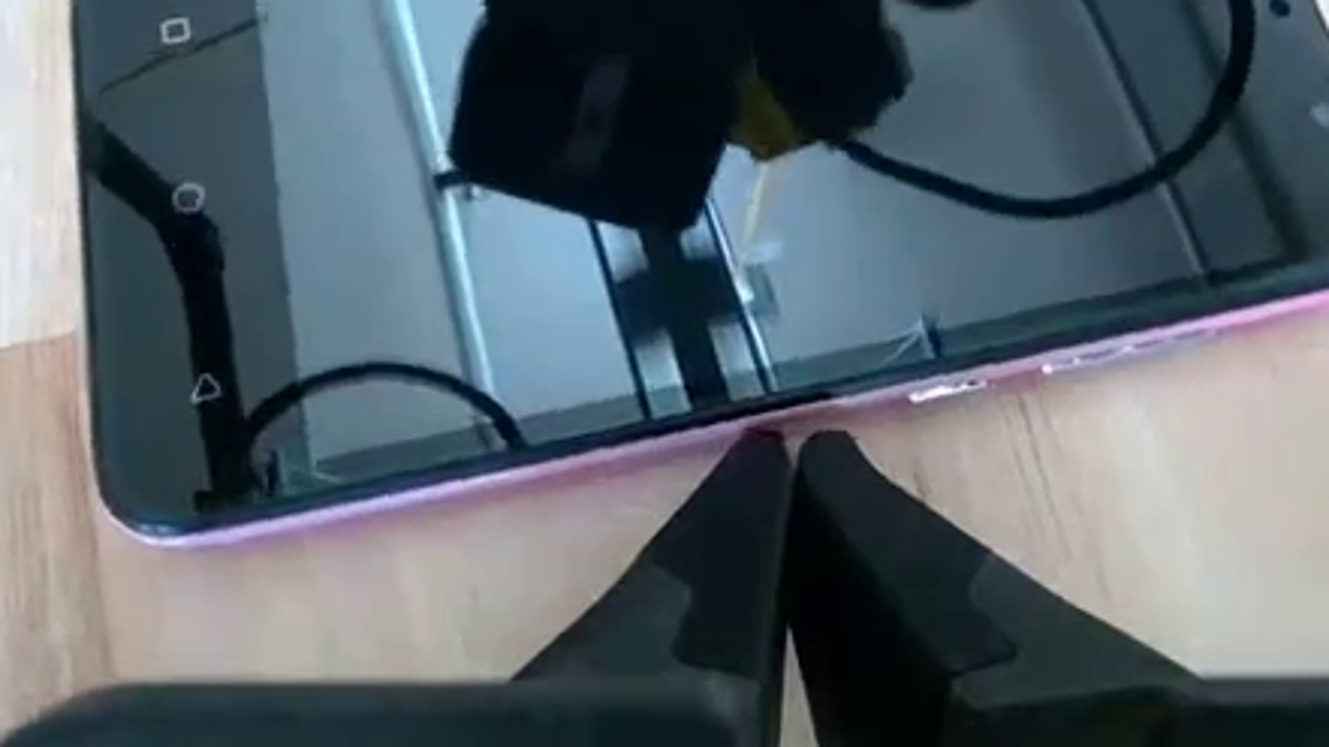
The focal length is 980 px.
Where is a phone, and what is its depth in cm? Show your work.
Location: (905, 52)
Edge pixels: (86, 256), (1320, 19)
Apparent size = √((1320 - 86)² + (256 - 19)²) = 1257 px
Actual size ≈ 16.6 cm
Depth = focal length · actual size / apparent size = 980 · 16.6 / 1257 = 12.9 cm
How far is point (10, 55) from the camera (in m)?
0.129
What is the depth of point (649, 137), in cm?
12.6
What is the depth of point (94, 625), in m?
0.111
